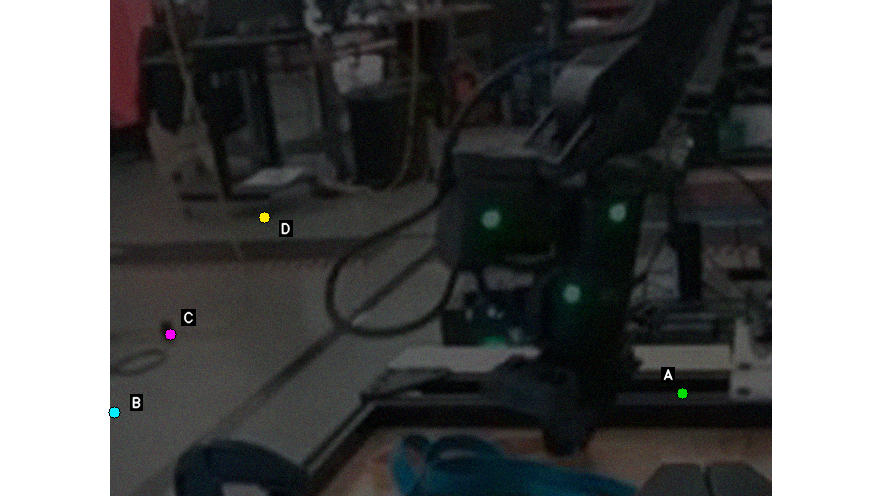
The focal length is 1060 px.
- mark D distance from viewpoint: 605 centimetres.
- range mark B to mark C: 78 centimetres.
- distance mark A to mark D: 535 centimetres.
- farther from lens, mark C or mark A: Mark C.
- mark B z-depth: 359 centimetres.
